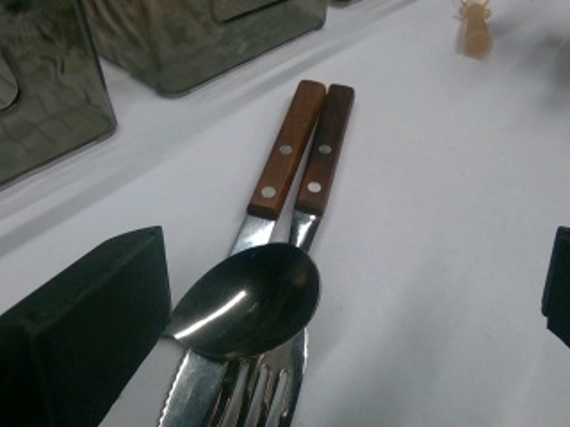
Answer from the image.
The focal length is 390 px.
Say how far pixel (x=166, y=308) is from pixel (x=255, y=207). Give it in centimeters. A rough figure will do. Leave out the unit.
8

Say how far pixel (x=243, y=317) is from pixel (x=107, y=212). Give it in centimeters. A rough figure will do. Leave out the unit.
8

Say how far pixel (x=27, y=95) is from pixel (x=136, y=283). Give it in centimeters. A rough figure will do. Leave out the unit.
12

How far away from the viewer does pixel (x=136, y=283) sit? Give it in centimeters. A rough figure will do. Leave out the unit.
7

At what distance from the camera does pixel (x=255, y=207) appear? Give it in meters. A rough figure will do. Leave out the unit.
0.16

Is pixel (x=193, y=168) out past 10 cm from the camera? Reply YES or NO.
YES

